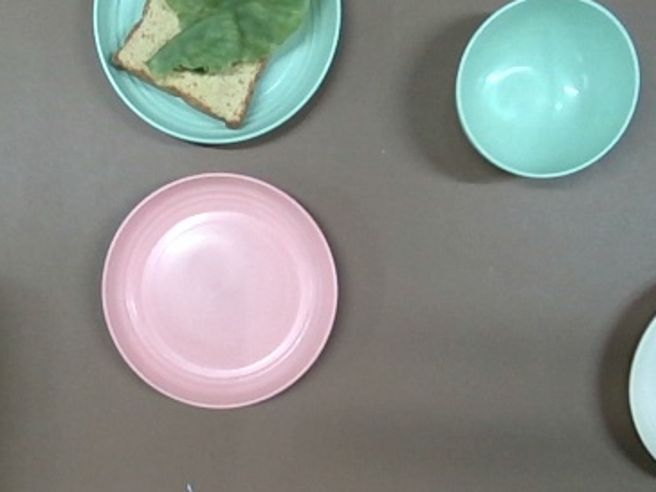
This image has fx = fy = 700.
The pink plate at (220,269) measures 8 inches across.
The photo places the blue plate at (292,76) at a depth of 22 inches.
The camera sees the pink plate at (220,269) at a depth of 24 inches.
